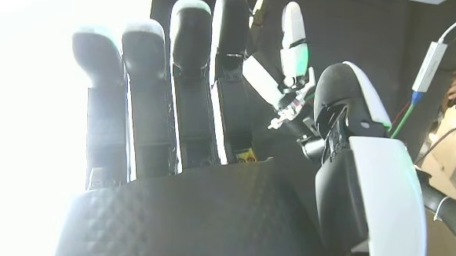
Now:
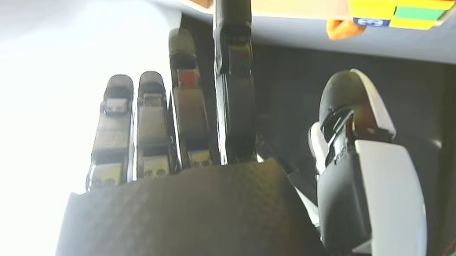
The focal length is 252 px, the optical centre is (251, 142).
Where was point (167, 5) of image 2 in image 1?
out of view
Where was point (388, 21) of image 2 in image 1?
out of view
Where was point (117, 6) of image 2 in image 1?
out of view
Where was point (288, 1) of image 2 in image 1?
out of view
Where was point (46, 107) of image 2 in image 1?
[58, 2]
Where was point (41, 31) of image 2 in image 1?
out of view
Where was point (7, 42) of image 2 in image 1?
out of view
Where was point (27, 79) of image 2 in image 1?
out of view
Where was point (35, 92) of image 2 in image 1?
out of view
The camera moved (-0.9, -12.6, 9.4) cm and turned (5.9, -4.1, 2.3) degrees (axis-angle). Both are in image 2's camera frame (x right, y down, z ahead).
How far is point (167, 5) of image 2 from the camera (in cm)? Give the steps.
Match in image 1: out of view, so can't triangulate
Depth by eye ~ 41.7 cm
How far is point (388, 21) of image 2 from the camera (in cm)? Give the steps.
Match in image 1: out of view, so can't triangulate
Depth by eye ~ 18.3 cm
